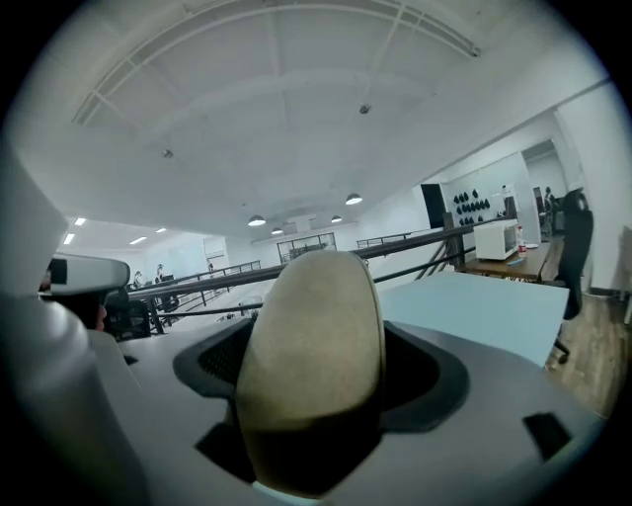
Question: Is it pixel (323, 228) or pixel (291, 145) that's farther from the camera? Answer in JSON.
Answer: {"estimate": "pixel (323, 228)"}

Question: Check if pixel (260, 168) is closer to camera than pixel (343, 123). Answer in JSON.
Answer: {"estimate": false}

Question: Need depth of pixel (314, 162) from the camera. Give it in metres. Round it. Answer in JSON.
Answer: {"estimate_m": 3.7}

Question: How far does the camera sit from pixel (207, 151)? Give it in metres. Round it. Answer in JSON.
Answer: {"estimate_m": 2.3}

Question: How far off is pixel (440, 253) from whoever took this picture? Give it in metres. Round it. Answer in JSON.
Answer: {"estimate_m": 2.6}

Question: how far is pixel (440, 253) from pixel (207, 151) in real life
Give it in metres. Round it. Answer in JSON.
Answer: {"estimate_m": 5.2}

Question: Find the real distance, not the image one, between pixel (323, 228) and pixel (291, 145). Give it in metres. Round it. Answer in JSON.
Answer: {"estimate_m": 4.9}

